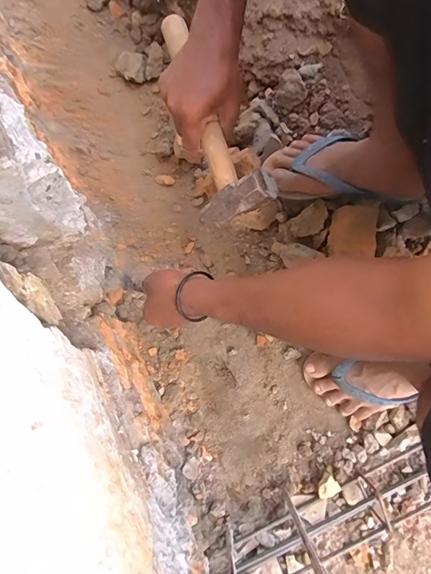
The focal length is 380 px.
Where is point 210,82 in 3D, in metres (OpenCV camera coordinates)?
(-0.005, -0.225, 0.419)

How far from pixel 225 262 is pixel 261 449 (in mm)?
333

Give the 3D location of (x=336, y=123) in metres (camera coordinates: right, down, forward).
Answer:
(0.212, -0.287, 0.668)

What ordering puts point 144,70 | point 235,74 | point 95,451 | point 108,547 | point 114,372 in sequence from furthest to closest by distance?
1. point 144,70
2. point 114,372
3. point 235,74
4. point 95,451
5. point 108,547

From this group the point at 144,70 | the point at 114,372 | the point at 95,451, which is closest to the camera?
the point at 95,451

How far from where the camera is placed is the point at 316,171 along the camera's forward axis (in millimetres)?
602

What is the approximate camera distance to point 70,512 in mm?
257

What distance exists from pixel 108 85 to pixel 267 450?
0.781 m

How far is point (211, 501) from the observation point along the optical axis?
626mm

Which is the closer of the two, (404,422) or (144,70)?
(404,422)

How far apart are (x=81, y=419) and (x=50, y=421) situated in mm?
62

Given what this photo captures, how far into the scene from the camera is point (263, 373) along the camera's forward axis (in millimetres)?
667

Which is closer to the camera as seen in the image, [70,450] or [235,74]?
[70,450]

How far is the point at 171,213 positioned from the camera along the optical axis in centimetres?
73.7

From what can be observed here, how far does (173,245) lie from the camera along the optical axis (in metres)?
0.726

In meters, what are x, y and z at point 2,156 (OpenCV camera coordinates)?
(-0.170, -0.104, 0.303)

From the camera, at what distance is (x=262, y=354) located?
26.55 inches

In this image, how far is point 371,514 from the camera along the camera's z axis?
2.021ft

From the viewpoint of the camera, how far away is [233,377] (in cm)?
66.4

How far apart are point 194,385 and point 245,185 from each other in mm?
391

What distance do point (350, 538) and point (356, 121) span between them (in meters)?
0.690

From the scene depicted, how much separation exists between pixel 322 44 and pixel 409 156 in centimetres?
26.2

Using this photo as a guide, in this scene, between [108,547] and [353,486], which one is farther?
[353,486]
